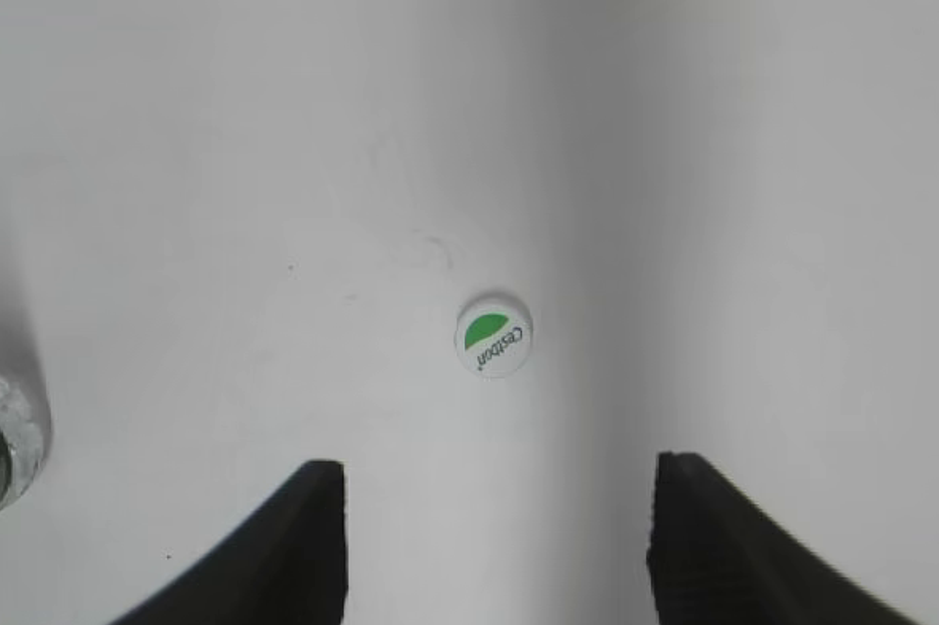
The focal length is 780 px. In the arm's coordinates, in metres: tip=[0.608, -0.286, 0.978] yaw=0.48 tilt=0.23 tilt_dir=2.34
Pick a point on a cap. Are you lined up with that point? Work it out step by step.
Cap: pixel (492, 336)
Going straight down, the gripper lands at: (522, 322)
Gap right in the picture ≈ -0.011 m
Gap up in the picture ≈ -0.006 m
Picture right, in the arm's axes = (cos(yaw), sin(yaw)) = (cos(0.48), sin(0.48)) = (0.887, 0.462)
Picture up, in the arm's axes = (-sin(yaw), cos(yaw)) = (-0.462, 0.887)
Move = gap right × picture right + gap up × picture up = -0.011 × (0.887, 0.462) + (-0.006) × (-0.462, 0.887) = (-0.007, -0.010) m
Target = tip + move = (0.608, -0.286) + (-0.007, -0.010) = (0.601, -0.296) m
Distance to move = √((-0.007)² + (-0.010)²) = 0.012 m
Lined up (within 0.02 m)? 0.012 < 0.02, so yes
